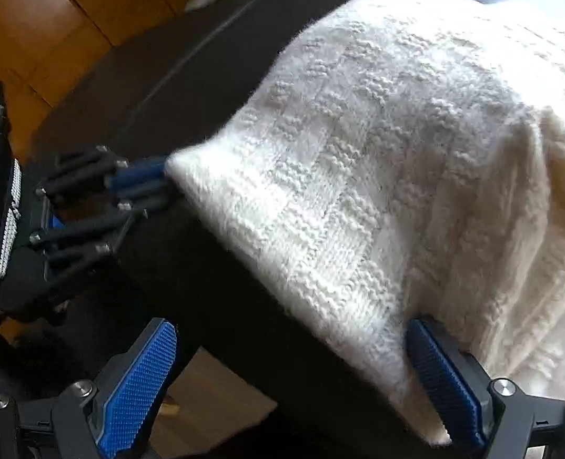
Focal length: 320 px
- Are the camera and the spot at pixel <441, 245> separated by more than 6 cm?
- yes
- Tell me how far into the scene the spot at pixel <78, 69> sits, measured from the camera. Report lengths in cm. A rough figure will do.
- 100 cm
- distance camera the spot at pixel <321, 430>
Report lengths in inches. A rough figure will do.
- 5 in
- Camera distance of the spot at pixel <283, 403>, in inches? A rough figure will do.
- 6 in
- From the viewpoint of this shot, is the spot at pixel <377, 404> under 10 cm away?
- no
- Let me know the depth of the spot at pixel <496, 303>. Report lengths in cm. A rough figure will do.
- 9 cm
